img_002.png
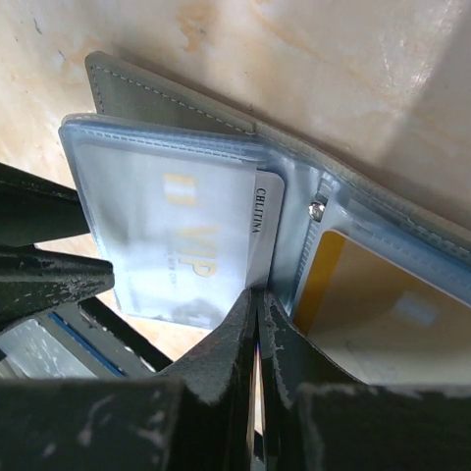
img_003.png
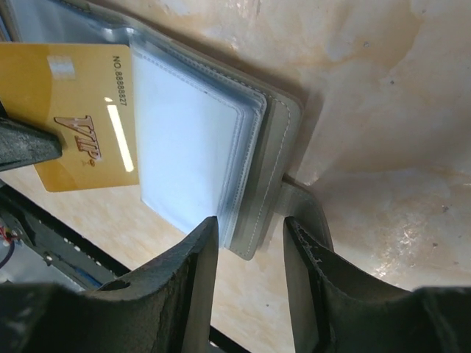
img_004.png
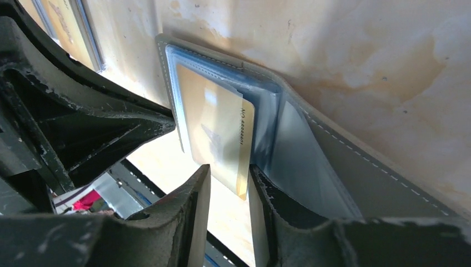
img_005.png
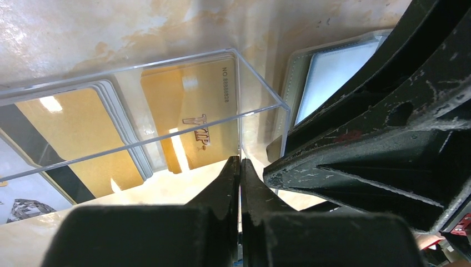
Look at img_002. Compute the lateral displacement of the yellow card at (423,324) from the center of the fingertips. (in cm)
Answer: right by 4.1 centimetres
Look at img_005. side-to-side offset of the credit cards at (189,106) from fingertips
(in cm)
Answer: left by 3.1 centimetres
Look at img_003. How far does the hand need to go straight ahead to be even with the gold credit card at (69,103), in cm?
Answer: approximately 3.7 centimetres
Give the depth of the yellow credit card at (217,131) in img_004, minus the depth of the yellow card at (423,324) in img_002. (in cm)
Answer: 3.5 centimetres
